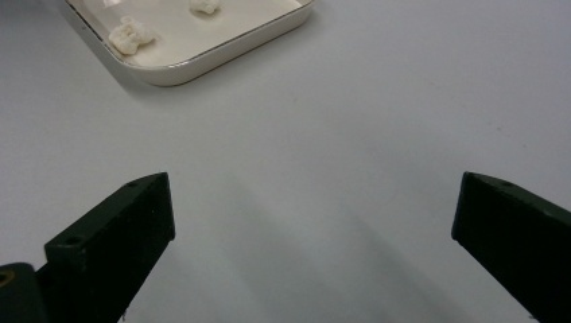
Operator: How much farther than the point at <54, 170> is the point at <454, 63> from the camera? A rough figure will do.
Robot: 6 cm
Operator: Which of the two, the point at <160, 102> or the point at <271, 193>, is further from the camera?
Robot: the point at <160, 102>
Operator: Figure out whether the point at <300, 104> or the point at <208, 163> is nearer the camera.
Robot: the point at <208, 163>
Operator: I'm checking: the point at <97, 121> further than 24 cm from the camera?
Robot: nope
